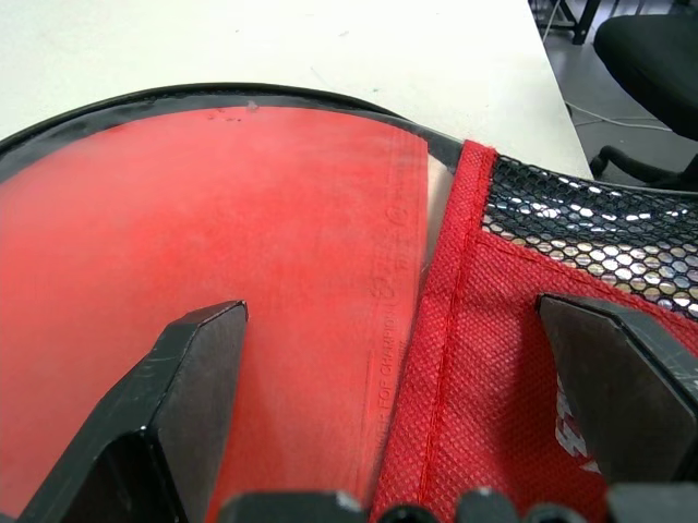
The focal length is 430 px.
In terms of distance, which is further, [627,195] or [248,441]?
[627,195]

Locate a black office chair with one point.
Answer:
[649, 45]

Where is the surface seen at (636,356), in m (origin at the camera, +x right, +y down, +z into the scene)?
(0.047, 0.016, 0.069)

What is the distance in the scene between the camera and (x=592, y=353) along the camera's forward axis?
8.1cm

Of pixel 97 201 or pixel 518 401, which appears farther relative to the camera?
pixel 97 201

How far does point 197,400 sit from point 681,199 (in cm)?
14.5

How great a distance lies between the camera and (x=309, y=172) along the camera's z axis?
0.14m

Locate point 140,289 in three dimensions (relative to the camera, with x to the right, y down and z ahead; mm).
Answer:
(-57, 7, 115)

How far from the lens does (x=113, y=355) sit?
102mm

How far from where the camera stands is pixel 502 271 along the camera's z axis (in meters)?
0.11

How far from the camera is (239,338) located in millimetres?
103

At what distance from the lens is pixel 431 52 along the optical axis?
23.8 centimetres

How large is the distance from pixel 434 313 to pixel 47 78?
0.23 m

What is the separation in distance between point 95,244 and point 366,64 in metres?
0.17

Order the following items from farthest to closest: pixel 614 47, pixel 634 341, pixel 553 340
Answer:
pixel 614 47, pixel 553 340, pixel 634 341

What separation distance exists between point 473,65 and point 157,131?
165mm

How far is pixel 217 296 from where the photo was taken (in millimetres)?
115

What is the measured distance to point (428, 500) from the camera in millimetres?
82
